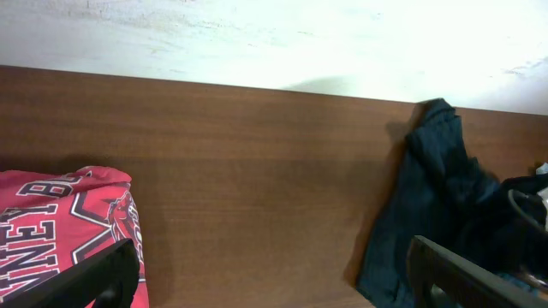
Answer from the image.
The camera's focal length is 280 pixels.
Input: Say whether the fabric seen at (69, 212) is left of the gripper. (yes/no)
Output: Yes
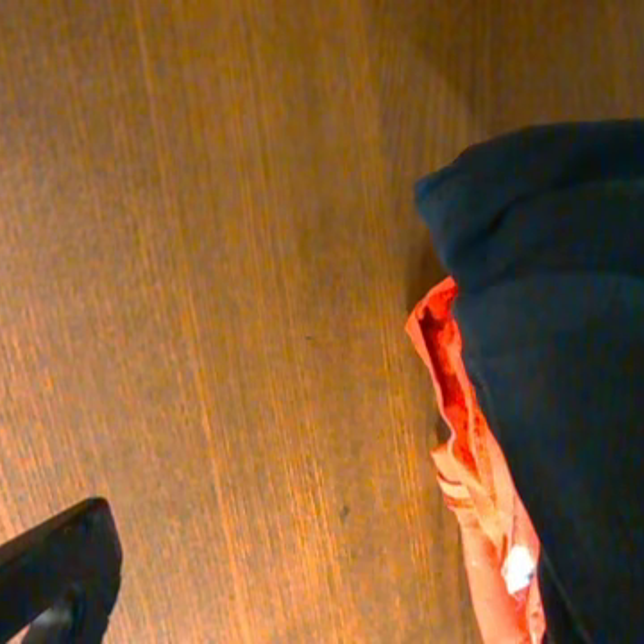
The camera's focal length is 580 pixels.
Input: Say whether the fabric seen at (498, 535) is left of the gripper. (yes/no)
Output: No
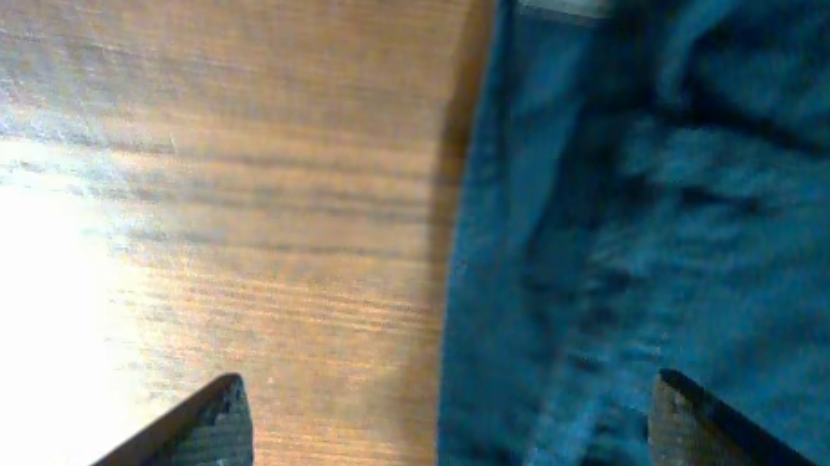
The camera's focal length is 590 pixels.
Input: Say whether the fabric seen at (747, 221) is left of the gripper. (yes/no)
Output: No
